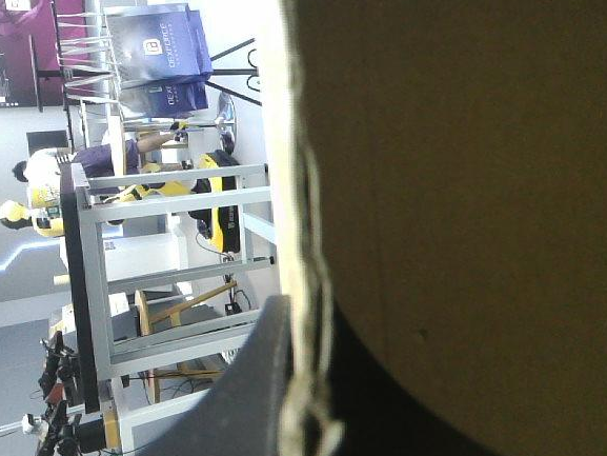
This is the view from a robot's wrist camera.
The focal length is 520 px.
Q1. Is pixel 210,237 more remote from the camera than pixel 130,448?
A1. yes

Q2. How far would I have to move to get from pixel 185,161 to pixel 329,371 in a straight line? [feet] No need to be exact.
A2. roughly 12ft

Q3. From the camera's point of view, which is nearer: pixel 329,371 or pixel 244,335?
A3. pixel 329,371

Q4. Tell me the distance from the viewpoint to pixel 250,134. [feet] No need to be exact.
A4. roughly 8ft

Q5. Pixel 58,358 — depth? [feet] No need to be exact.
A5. roughly 7ft

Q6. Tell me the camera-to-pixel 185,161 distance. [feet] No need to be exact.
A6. roughly 12ft

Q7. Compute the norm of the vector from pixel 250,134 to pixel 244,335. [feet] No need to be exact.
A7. roughly 4ft

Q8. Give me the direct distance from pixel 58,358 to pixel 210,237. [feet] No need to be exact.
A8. roughly 3ft

